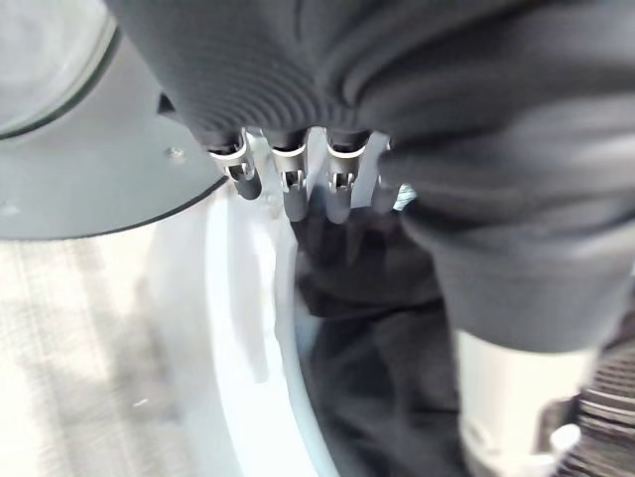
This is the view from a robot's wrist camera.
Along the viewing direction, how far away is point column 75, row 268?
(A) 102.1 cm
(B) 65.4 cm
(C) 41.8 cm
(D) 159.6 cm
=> C
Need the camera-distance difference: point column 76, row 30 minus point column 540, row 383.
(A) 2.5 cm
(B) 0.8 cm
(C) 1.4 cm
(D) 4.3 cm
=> D
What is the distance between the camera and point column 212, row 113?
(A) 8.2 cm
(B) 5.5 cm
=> A
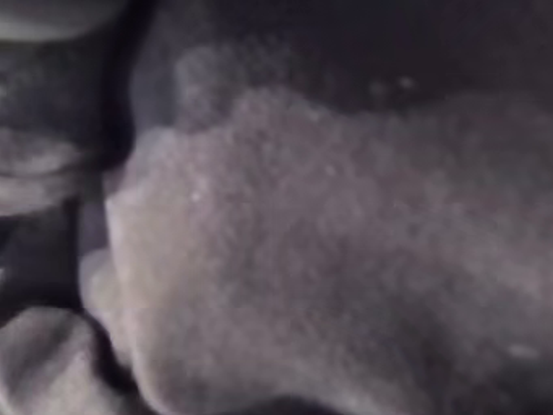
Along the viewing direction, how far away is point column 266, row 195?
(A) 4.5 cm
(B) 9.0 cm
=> B
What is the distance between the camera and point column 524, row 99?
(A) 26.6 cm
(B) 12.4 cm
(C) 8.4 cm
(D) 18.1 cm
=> C
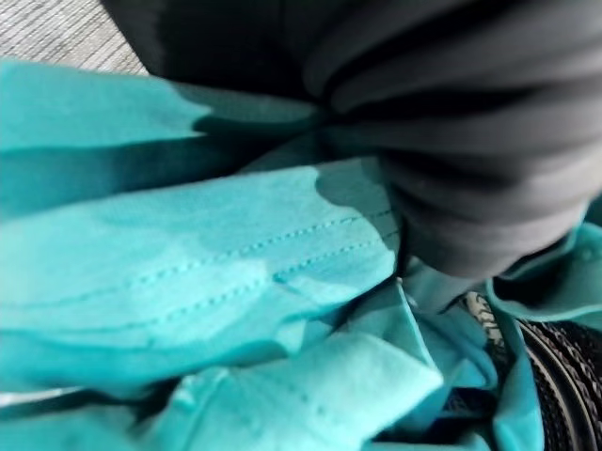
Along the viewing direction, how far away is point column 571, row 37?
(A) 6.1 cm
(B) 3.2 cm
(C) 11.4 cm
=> B
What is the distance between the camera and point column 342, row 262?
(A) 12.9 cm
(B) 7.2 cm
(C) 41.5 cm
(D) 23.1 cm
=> B
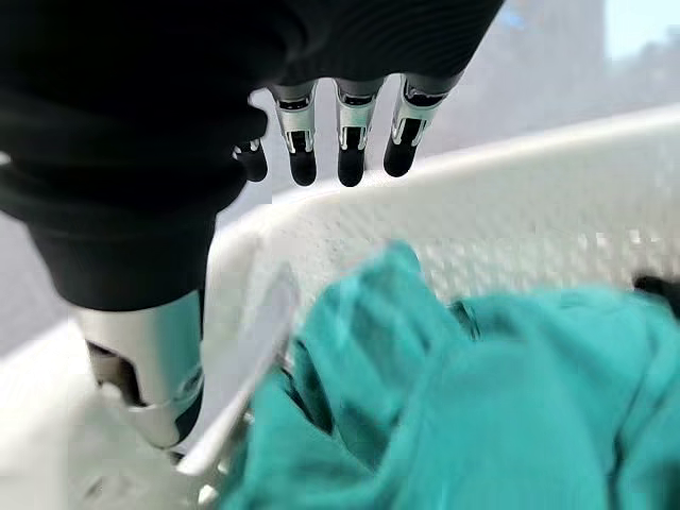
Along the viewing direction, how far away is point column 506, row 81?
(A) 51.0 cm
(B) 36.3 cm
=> B
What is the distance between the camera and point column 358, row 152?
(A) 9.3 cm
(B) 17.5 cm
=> B
